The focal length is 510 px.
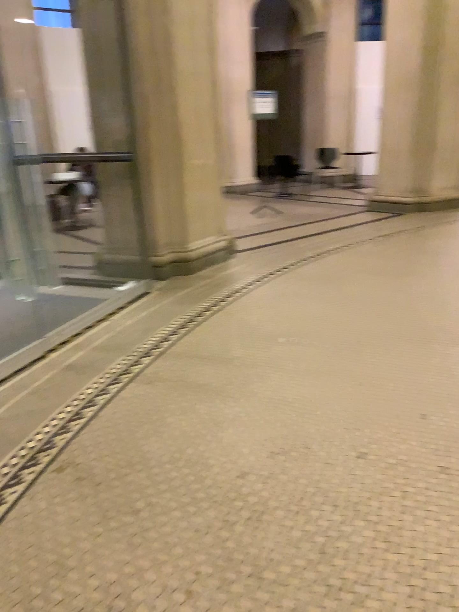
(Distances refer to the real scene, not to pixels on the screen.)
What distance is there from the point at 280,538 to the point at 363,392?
1092 mm

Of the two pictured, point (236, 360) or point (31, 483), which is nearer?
point (31, 483)

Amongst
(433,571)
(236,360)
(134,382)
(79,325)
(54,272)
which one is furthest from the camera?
(54,272)

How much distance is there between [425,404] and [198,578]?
145 cm

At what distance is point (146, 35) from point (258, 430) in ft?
11.8

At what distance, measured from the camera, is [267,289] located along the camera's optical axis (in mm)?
4285

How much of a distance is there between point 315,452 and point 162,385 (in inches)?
38.4

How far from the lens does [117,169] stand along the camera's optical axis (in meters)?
4.66

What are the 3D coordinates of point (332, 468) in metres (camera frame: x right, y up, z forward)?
(0.42, -0.69, 2.06)

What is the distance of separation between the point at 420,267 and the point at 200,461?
335 centimetres

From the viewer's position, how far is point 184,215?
499 centimetres

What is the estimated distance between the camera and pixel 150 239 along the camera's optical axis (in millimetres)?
4801

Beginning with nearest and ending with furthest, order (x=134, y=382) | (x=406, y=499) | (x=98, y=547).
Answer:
(x=98, y=547)
(x=406, y=499)
(x=134, y=382)

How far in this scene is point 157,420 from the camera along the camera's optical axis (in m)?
2.44

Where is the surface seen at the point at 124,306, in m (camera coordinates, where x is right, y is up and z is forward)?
(-0.83, -0.05, 4.03)

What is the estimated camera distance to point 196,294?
4.26 meters

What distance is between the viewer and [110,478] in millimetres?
2053

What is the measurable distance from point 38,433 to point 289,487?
1202 millimetres

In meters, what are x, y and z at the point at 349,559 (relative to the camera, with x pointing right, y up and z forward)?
(0.39, -0.84, 1.63)

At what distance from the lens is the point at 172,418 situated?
2.45m

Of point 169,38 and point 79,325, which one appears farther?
point 169,38

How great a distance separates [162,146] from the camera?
4680 millimetres

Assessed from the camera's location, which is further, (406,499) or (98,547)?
(406,499)
